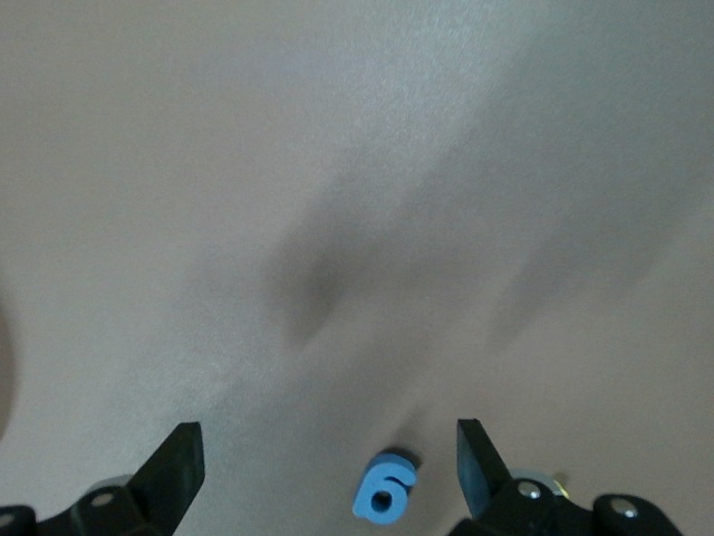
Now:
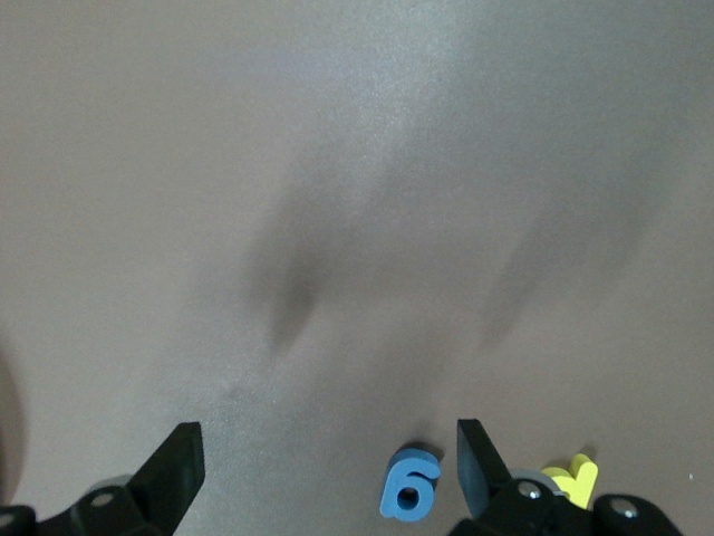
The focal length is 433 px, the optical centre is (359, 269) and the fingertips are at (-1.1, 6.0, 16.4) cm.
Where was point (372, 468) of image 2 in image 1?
[350, 468]
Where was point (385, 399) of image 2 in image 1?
[373, 402]
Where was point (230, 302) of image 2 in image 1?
[234, 289]
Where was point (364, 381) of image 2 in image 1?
[359, 381]
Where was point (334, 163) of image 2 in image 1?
[354, 168]
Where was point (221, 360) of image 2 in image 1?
[217, 344]
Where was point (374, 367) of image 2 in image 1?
[372, 368]
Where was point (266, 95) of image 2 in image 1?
[297, 93]
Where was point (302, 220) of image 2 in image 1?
[316, 220]
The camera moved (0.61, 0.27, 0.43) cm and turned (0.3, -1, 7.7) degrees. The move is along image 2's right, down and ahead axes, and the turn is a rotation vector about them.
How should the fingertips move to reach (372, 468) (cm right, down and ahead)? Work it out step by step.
Match in image 1: (350, 468)
Lens distortion: small
Without the rotation = (350, 468) rotated by (-0.3, 1, -7.7) degrees = (384, 470)
Shift in x = 384 - 372 = 12 px
Pixels from centre = 384 - 359 = 25 px
Depth = (focal length * move right - pixels from centre * move ahead) / shift = (433 * 0.61 - 25 * 0.43) / 12 = (264.13 - 10.75) / 12 = 253.38 / 12 = 21.1 cm
Right of the camera = (x - centre x) * depth / focal length = (372 - 359) * 21.1 / 433 = 0.6 cm
Down from the camera = (y - centre y) * depth / focal length = (468 - 269) * 21.1 / 433 = 9.7 cm
Offset = (right, down, depth) - fingertips = (0.6, 9.7, 21.1) - (-1.1, 6.0, 16.4) = (1.7, 3.7, 4.7) cm
Between the fingers? no
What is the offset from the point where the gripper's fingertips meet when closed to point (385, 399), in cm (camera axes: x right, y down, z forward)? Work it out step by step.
Match in image 1: (373, 402)
Lens distortion: small
Without the rotation = (373, 402) rotated by (-0.3, 1, -7.7) degrees = (398, 401)
Shift in x = 398 - 385 = 13 px
Pixels from centre = 398 - 359 = 39 px
Depth = (focal length * move right - pixels from centre * move ahead) / shift = (433 * 0.61 - 39 * 0.43) / 13 = (264.13 - 16.77) / 13 = 247.36 / 13 = 19.0 cm
Right of the camera = (x - centre x) * depth / focal length = (385 - 359) * 19.0 / 433 = 1.1 cm
Down from the camera = (y - centre y) * depth / focal length = (399 - 269) * 19.0 / 433 = 5.7 cm
Offset = (right, down, depth) - fingertips = (1.1, 5.7, 19.0) - (-1.1, 6.0, 16.4) = (2.2, -0.3, 2.6) cm
Between the fingers? no
